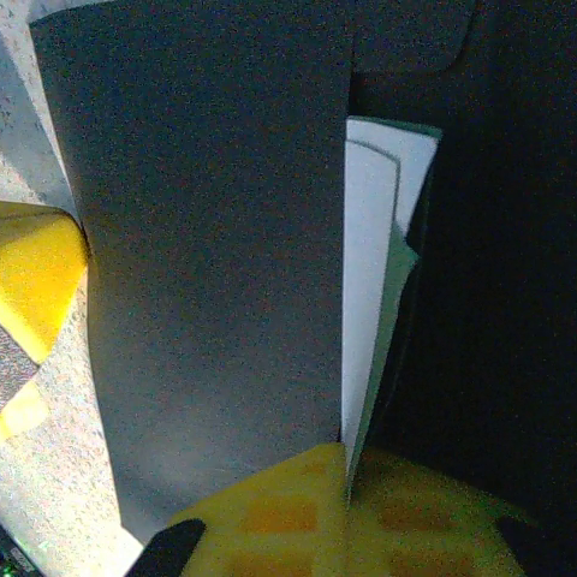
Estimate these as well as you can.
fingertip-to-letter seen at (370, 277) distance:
44 mm
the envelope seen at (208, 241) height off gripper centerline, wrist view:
up: 37 mm
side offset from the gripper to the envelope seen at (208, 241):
left: 30 mm
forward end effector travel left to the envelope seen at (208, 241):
28 mm
